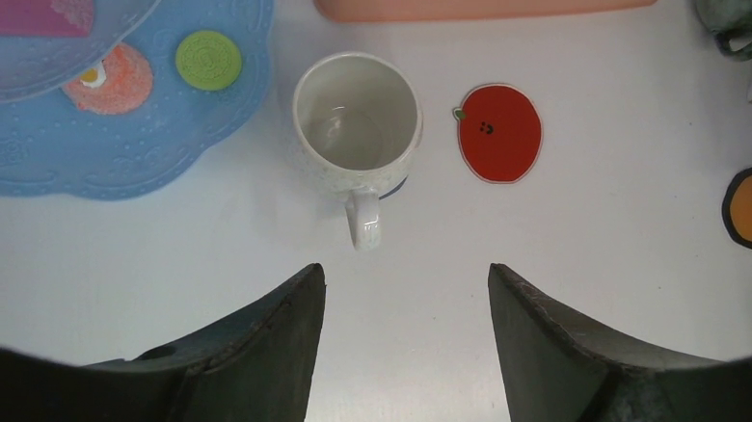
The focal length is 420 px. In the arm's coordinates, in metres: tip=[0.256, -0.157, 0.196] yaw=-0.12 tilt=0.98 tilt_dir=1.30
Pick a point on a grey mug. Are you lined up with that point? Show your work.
Grey mug: at (739, 14)
Going straight down, the gripper lands at: (355, 264)
Offset right in the picture ≈ 0.340 m
Offset up in the picture ≈ 0.224 m
Picture right, in the arm's axes = (cos(yaw), sin(yaw)) = (cos(-0.12), sin(-0.12)) = (0.993, -0.120)
Picture up, in the arm's axes = (-sin(yaw), cos(yaw)) = (0.120, 0.993)
Move = offset right · picture right + offset up · picture up = 0.340 · (0.993, -0.120) + 0.224 · (0.120, 0.993) = (0.365, 0.182) m
New position = tip + move = (0.256, -0.157) + (0.365, 0.182) = (0.621, 0.025) m
Length of the move = √(0.365² + 0.182²) = 0.408 m
Lined up (within 0.02 m)? 0.408 ≥ 0.02, so no
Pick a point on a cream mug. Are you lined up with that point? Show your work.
Cream mug: at (356, 107)
Going straight down, the gripper lands at: (355, 264)
Offset right in the picture ≈ -0.003 m
Offset up in the picture ≈ 0.123 m
Picture right, in the arm's axes = (cos(yaw), sin(yaw)) = (cos(-0.12), sin(-0.12)) = (0.993, -0.120)
Picture up, in the arm's axes = (-sin(yaw), cos(yaw)) = (0.120, 0.993)
Move = offset right · picture right + offset up · picture up = -0.003 · (0.993, -0.120) + 0.123 · (0.120, 0.993) = (0.012, 0.122) m
New position = tip + move = (0.256, -0.157) + (0.012, 0.122) = (0.268, -0.035) m
Length of the move = √(0.012² + 0.122²) = 0.123 m
Lined up (within 0.02 m)? 0.123 ≥ 0.02, so no
